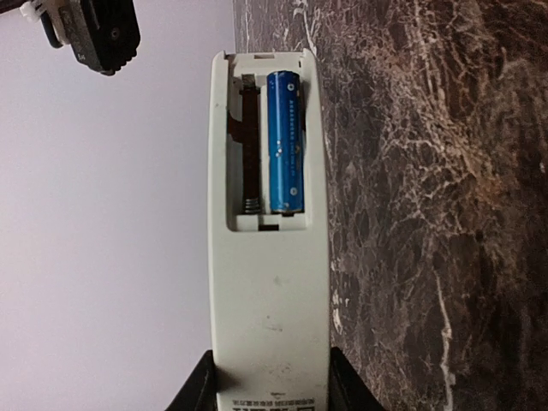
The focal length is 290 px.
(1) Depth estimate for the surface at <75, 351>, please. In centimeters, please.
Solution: 49.8
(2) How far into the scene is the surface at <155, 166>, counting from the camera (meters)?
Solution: 0.540
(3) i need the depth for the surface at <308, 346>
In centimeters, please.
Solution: 7.8
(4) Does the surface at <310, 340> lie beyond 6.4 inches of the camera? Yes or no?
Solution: no
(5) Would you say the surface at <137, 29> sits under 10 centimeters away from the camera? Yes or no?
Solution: no
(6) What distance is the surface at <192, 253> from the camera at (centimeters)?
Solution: 55.0
